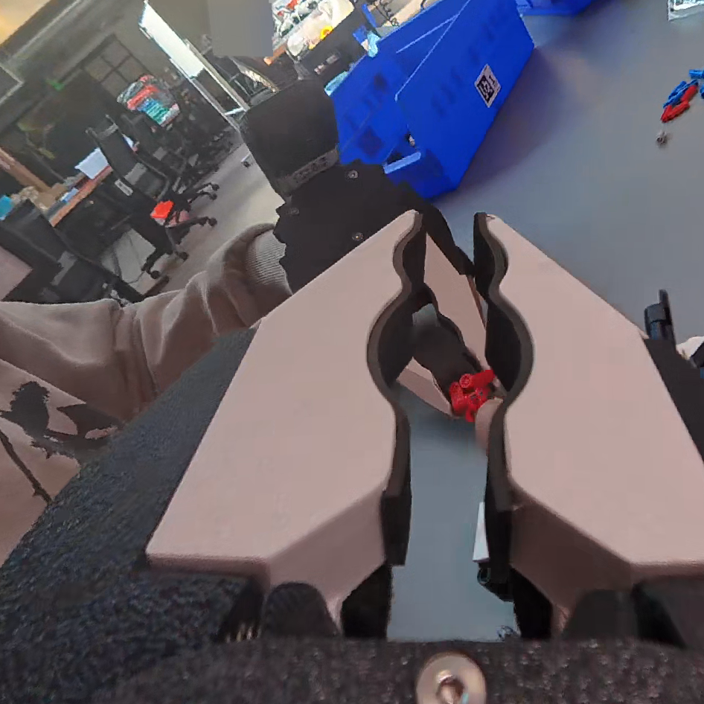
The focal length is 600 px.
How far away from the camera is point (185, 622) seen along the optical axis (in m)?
0.066

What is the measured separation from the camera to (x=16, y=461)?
345 millimetres

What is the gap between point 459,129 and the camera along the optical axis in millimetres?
537

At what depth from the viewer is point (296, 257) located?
346 millimetres

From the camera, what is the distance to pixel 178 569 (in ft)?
0.232
